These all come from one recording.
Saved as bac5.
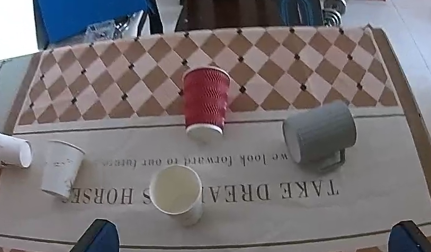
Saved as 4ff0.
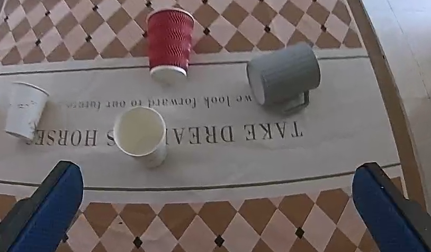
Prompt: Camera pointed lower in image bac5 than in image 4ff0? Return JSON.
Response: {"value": "no"}

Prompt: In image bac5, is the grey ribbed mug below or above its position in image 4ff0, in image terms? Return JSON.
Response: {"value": "below"}

